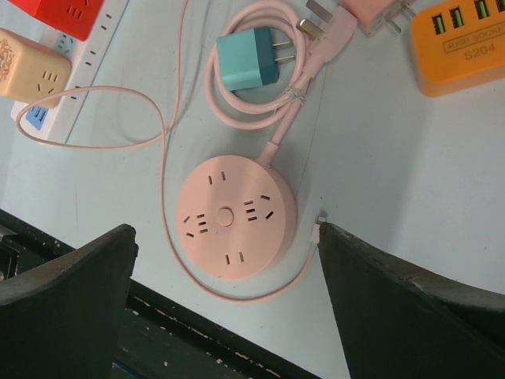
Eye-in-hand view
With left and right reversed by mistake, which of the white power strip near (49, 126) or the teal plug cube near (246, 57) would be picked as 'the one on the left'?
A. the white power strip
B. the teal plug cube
B
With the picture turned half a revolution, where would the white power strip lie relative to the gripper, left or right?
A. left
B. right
B
